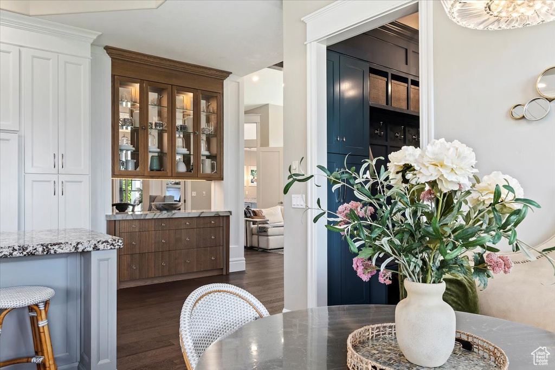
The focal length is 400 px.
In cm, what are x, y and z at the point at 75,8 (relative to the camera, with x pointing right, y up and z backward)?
(-189, 165, -373)

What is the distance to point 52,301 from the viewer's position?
2.29 m

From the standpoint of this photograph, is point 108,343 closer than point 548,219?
No

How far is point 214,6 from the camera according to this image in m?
3.56

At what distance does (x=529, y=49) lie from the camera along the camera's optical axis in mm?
1885

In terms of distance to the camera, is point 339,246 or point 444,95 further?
point 339,246

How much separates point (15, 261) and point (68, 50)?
9.05 ft

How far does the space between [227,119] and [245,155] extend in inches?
223

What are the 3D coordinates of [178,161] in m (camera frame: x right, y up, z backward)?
(-1.30, 0.31, -5.23)

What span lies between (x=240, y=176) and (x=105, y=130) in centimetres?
193

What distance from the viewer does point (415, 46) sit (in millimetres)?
4250

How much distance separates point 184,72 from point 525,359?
5.02 meters

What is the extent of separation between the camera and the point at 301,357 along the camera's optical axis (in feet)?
3.33

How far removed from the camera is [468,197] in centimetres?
88

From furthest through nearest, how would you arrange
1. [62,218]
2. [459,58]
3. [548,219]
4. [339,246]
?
[62,218], [339,246], [459,58], [548,219]

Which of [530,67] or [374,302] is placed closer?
[530,67]

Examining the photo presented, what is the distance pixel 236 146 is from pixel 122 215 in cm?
191

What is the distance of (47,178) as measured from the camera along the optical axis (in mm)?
3961

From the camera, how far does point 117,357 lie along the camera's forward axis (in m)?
2.70

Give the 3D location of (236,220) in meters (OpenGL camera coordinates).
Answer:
(-0.59, -0.50, -5.71)

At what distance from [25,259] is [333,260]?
84.6 inches

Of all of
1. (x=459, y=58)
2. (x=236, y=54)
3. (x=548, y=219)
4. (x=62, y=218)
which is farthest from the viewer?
(x=236, y=54)

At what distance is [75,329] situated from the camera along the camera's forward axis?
7.72ft
